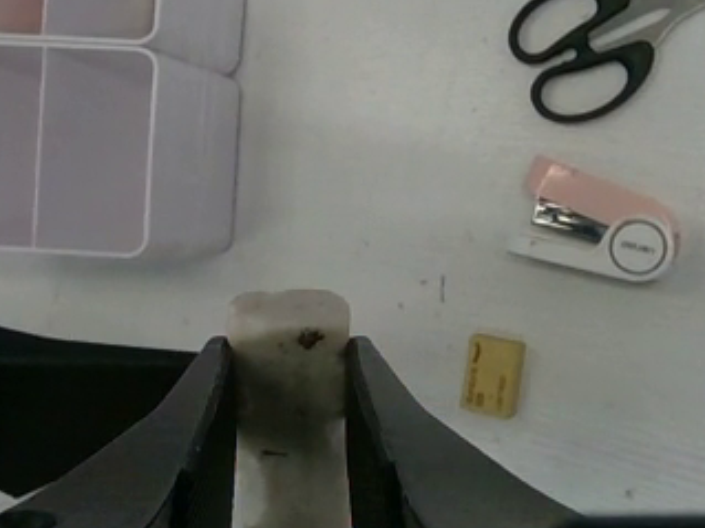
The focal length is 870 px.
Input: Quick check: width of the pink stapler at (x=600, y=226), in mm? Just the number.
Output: 35
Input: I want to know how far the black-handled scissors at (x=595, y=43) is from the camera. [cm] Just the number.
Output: 36
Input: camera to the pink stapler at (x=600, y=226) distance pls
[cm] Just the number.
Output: 34
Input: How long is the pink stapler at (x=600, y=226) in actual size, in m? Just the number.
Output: 0.06
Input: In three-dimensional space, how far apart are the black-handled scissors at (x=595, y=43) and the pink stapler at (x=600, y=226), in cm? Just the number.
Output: 8
